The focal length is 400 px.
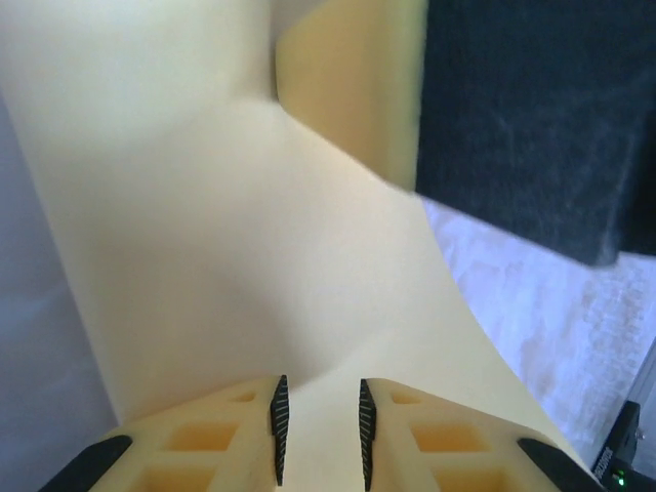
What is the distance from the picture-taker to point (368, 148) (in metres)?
0.068

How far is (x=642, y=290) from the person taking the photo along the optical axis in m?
0.373

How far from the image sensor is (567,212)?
0.200 feet

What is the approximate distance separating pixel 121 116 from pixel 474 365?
15.8 centimetres

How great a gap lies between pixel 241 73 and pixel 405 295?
8.2 cm

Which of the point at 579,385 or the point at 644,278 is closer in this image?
the point at 579,385

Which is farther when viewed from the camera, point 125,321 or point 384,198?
point 384,198

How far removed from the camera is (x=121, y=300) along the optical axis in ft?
0.241

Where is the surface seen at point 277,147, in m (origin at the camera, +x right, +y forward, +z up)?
(-0.010, 0.091, 0.023)

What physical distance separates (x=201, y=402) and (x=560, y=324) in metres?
0.227

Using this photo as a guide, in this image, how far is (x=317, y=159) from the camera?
9.9 cm

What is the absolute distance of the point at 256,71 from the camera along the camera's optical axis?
85mm

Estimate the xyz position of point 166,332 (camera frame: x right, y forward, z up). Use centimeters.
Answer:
(-3.1, 8.0, -1.7)

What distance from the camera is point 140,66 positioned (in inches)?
2.76

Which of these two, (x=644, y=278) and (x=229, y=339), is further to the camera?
(x=644, y=278)

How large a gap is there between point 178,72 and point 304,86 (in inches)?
0.93

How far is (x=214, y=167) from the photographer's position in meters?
0.082

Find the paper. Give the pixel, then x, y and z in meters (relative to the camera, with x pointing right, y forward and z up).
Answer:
(227, 227), at (-0.020, 0.085, 0.005)
